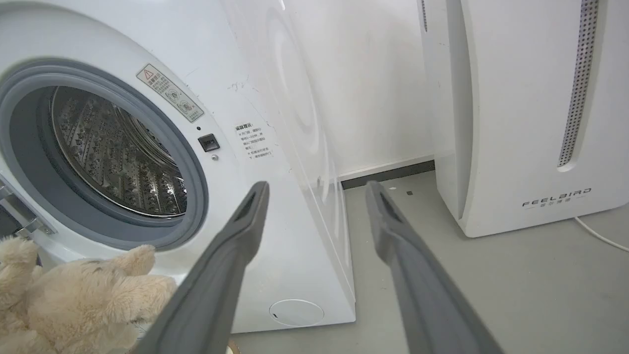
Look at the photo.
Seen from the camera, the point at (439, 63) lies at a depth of 47.0 cm.
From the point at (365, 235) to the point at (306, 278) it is 34.7 cm.
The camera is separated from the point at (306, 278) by 44.2 cm.
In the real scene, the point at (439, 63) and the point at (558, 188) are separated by 36.7 cm, point to point.
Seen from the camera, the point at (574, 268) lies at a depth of 48.1 cm.
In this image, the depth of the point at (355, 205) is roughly 88.2 cm.
